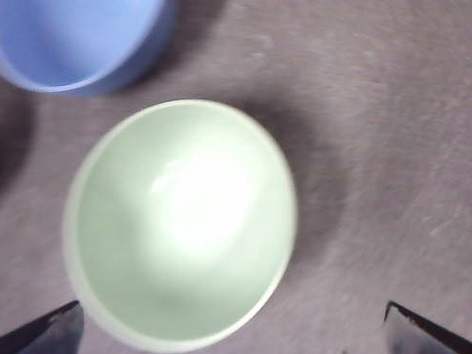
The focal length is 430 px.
Question: Am I to the right of the blue bowl located at [71, 47], meaning I should slide left?
Answer: Yes

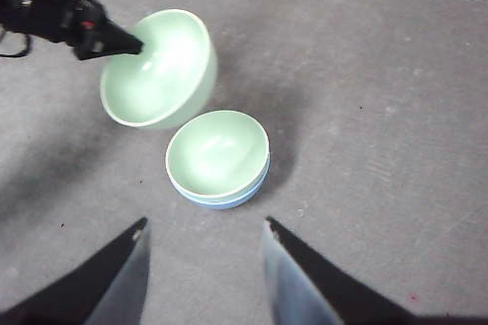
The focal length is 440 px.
Question: Am I to the right of the pale green bowl located at [154, 89], meaning I should slide left?
Answer: Yes

